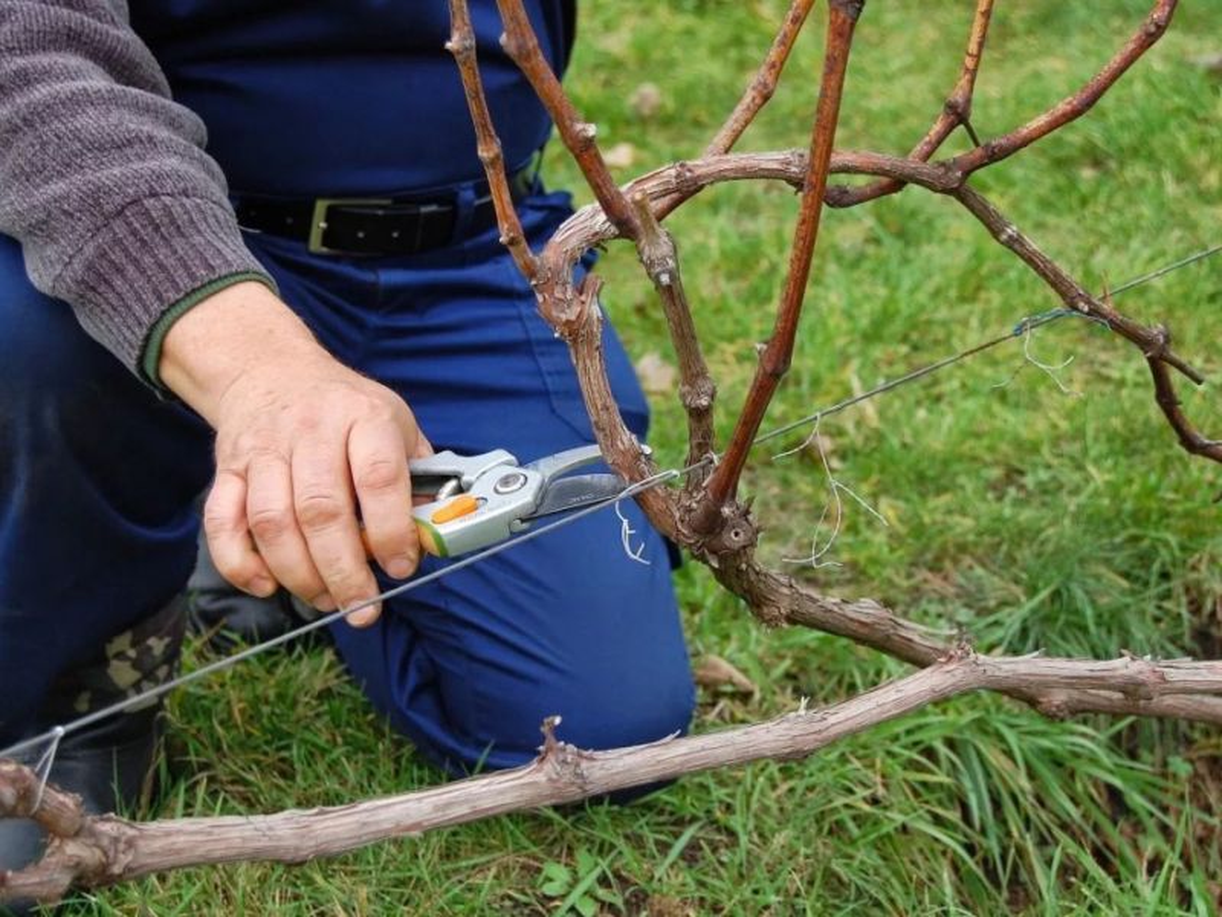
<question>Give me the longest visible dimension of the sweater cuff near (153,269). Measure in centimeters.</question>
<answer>The overall length of the sweater cuff near (153,269) works out to 10.7 cm.</answer>
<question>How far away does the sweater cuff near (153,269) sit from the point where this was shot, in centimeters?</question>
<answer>The sweater cuff near (153,269) is at a depth of 124.6 cm.</answer>
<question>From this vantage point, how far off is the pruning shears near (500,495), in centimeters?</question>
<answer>The distance from the camera to the pruning shears near (500,495) is 114.9 cm.</answer>
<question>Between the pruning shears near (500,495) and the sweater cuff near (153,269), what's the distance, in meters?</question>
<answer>In the real scene, the pruning shears near (500,495) and the sweater cuff near (153,269) are separated by 0.258 m, point to point.</answer>
